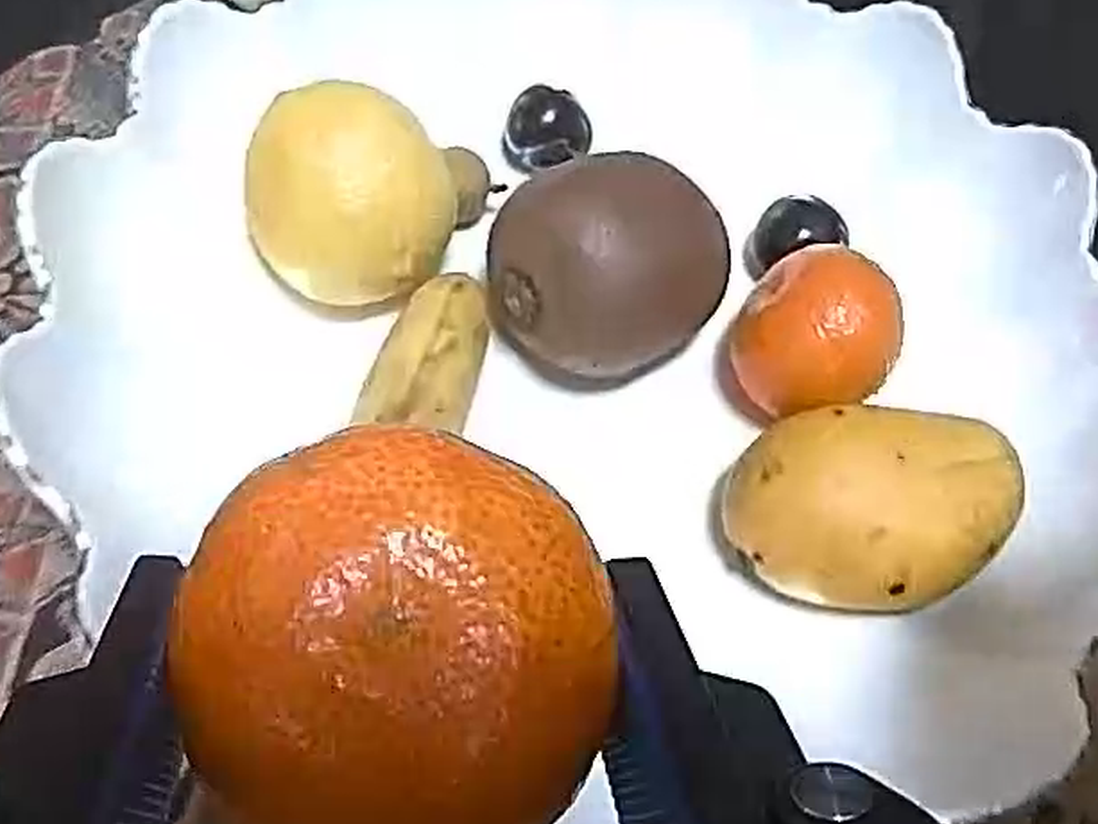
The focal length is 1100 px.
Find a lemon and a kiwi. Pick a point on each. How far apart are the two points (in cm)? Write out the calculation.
Lemon: at (344, 196), depth ≈ 27.5 cm
Kiwi: at (606, 264), depth ≈ 26.3 cm
Offset across the image ≈ 6.6 cm
Depth offset = 27.5 - 26.3 = 1.2 cm
Straight-line distance = √(offset across the image² + depth offset²) = √(6.6² + 1.2²) = 6.7 cm
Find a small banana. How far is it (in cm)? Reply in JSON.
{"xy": [427, 351], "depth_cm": 26.3}
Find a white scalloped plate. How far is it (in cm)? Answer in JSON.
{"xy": [995, 235], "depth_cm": 28.1}
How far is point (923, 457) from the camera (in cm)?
23.2
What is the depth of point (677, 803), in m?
0.078
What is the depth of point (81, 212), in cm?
26.1
